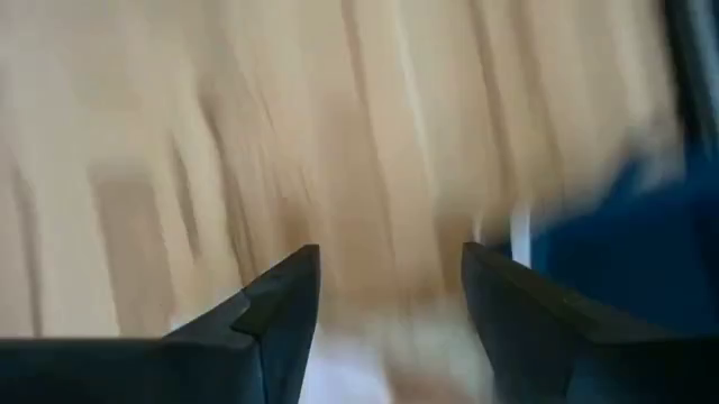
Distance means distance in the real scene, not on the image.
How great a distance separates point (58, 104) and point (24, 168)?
5.3 cm

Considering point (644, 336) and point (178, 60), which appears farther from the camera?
point (178, 60)

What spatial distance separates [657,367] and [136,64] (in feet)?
1.091

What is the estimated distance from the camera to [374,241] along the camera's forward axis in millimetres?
305

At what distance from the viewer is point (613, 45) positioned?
1.100 ft

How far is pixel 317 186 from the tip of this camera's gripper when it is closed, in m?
0.195

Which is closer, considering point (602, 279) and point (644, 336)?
point (644, 336)

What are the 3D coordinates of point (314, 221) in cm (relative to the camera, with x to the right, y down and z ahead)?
(-3.7, 1.5, 29.7)

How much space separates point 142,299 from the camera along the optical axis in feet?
0.913

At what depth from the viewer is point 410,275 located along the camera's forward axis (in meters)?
0.310

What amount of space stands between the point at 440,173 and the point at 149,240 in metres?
0.239

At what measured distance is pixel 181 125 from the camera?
0.918 feet

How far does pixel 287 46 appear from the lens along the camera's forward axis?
29.1cm

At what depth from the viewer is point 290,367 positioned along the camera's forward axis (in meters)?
0.074

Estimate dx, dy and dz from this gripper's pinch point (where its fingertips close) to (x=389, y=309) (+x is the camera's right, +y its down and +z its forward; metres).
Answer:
(0.015, 0.071, 0.198)

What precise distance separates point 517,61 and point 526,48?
0.047 feet

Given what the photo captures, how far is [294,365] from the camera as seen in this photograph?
0.078 meters

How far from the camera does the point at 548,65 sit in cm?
32.6

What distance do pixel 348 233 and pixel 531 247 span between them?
0.478 ft

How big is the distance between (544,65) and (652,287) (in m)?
0.228

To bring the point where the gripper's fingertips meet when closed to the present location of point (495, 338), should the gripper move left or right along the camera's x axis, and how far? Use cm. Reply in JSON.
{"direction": "right", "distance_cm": 2.2}

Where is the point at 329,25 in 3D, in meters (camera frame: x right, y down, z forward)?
(-0.024, -0.145, 0.295)

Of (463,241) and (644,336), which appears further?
(463,241)

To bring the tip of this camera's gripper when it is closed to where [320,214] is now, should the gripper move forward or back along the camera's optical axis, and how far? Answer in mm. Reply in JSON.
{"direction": "forward", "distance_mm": 188}

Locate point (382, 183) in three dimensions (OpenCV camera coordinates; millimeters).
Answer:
(19, -16, 304)
